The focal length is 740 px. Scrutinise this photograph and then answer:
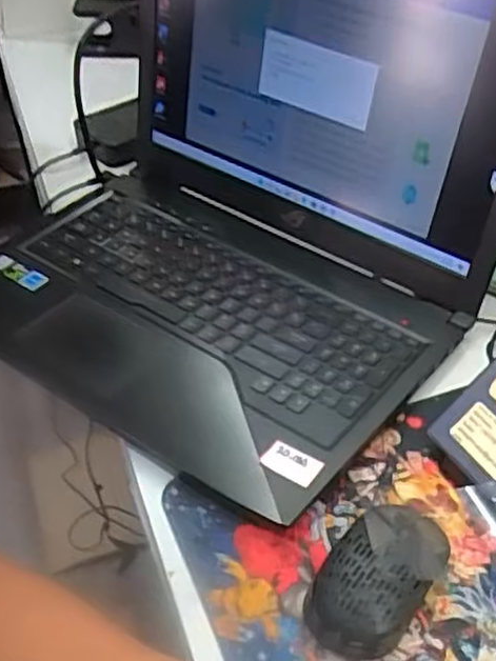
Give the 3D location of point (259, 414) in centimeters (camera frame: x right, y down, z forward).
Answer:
(0.8, 6.0, 52.3)

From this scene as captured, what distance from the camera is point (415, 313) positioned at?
23.88 inches

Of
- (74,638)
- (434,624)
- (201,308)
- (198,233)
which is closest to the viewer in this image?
(74,638)

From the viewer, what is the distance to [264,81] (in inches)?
25.50

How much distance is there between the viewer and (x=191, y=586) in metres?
0.438

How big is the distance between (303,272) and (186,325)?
0.392 ft

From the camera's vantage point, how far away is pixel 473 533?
46.4 cm

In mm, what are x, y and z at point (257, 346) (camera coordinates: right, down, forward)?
(8, 14, 578)

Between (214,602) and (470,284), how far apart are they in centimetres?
32.4

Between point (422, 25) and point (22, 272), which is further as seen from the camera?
point (22, 272)

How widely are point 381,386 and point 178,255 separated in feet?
0.755

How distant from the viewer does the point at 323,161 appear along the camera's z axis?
0.639 m

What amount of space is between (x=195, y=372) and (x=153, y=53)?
12.91 inches

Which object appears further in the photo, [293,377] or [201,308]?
[201,308]

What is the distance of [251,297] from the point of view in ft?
2.030

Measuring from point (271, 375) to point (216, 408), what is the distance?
0.049 m

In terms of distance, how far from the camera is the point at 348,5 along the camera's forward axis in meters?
0.580

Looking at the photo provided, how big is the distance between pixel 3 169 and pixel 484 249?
1.713m

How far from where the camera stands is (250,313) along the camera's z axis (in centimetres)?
60.5

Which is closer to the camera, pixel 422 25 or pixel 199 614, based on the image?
pixel 199 614

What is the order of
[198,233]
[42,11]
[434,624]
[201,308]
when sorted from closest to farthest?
[434,624] → [201,308] → [198,233] → [42,11]

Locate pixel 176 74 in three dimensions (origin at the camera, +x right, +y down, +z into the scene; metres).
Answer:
(-0.063, -0.226, 0.698)

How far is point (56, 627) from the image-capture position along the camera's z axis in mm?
368
